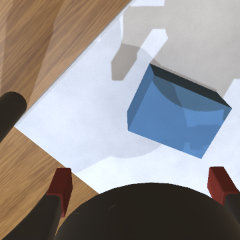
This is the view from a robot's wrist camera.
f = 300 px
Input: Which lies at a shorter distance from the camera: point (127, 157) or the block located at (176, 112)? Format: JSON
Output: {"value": "block located at (176, 112)"}
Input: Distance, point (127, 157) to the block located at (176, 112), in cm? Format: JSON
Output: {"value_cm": 7.8}
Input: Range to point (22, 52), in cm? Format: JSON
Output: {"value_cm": 94.2}
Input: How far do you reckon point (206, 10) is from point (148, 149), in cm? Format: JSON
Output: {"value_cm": 12.4}
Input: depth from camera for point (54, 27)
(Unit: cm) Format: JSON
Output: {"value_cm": 91.2}
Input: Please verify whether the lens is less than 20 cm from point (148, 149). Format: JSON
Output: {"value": false}
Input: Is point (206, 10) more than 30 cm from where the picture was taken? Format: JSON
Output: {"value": false}
